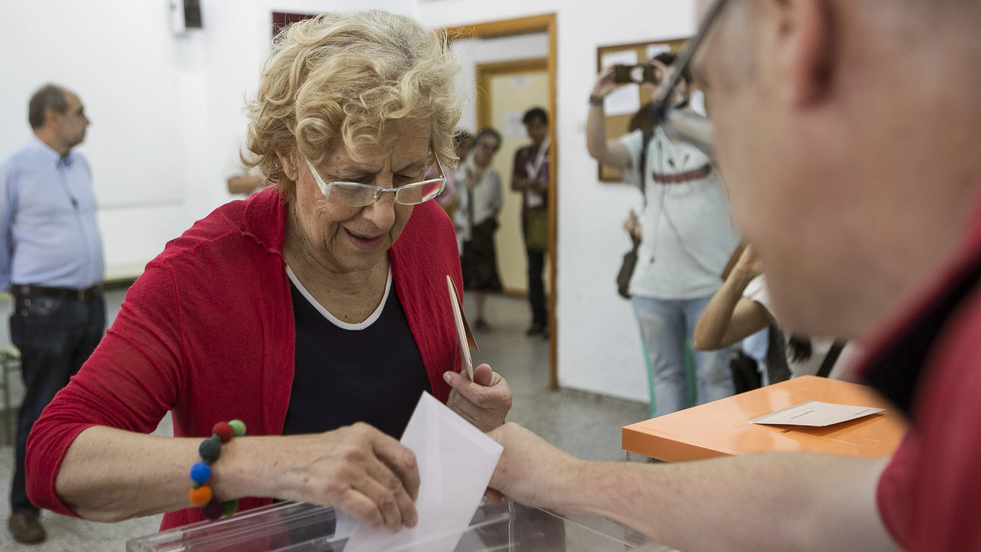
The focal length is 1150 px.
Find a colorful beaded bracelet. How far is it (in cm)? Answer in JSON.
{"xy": [205, 471], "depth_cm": 122.3}
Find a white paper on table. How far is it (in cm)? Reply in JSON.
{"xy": [815, 415], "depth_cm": 153.3}
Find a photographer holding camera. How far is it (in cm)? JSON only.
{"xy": [669, 244], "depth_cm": 319.1}
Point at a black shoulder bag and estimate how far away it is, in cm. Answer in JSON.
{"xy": [632, 253], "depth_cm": 334.7}
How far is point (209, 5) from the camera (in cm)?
445.0
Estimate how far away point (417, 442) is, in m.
1.240
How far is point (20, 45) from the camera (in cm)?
402.2
